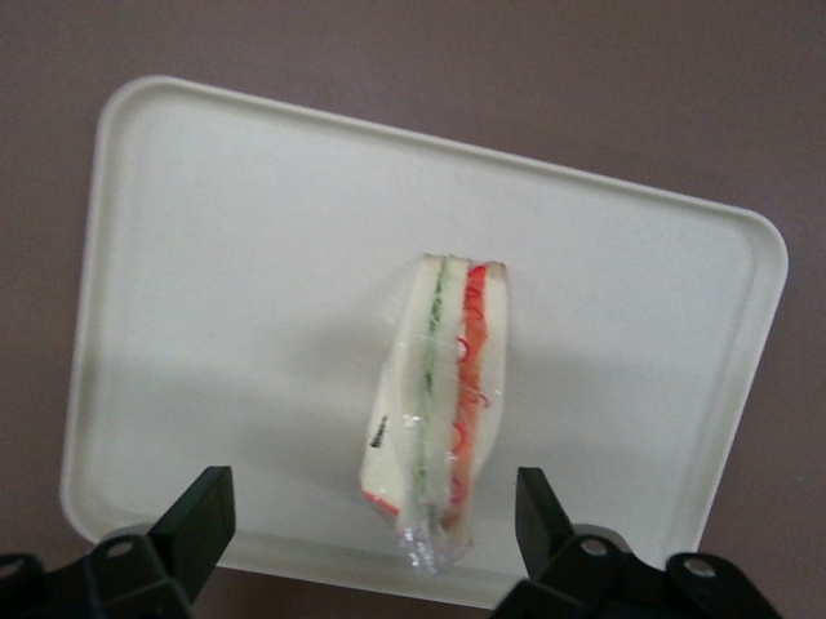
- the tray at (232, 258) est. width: 273 millimetres
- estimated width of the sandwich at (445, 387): 61 millimetres
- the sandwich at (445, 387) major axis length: 145 millimetres
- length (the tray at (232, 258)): 391 millimetres
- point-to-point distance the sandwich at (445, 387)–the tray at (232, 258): 138 millimetres
